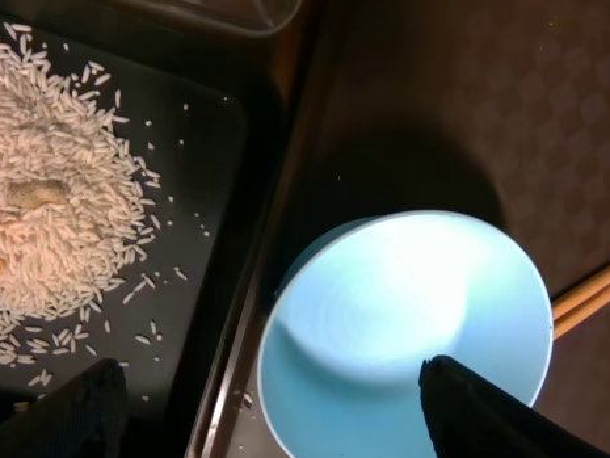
Query: closest to cam between the light blue bowl @ (404, 319) and the black tray @ (202, 163)?
Result: the black tray
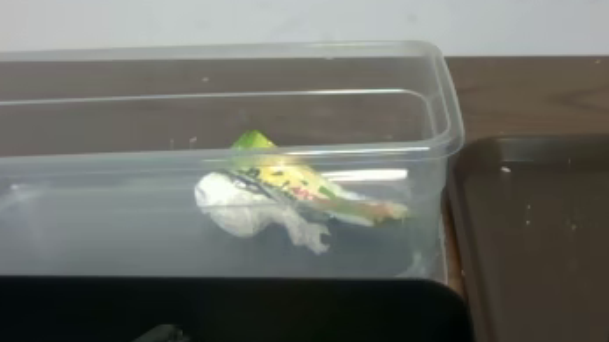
Query: closest to cam between the spot at (434, 39) and the snack wrapper @ (299, 186)?
Result: the snack wrapper @ (299, 186)
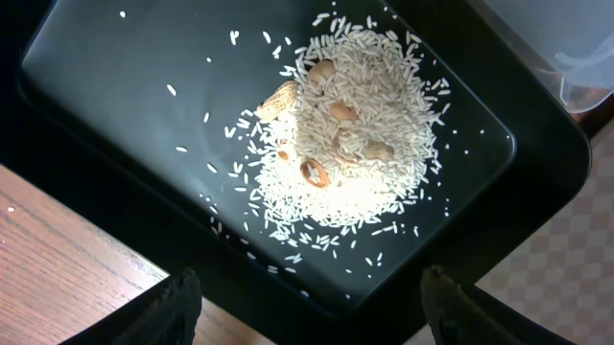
Query: closest to cam between the black tray @ (114, 78) and the spot at (17, 276)?
Result: the black tray @ (114, 78)
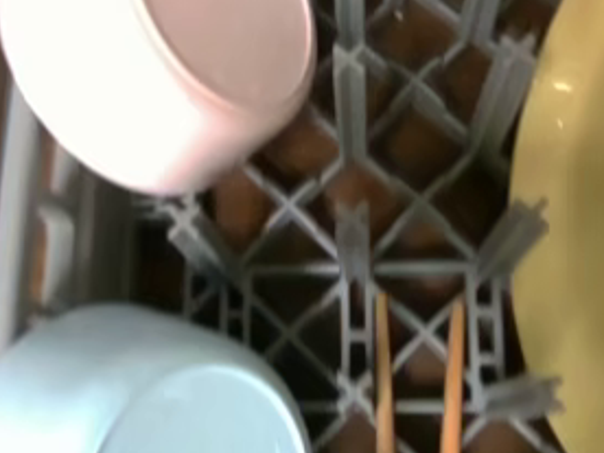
Query: closest to cam between the white bowl @ (163, 14) and the spot at (403, 141)?
Result: the white bowl @ (163, 14)
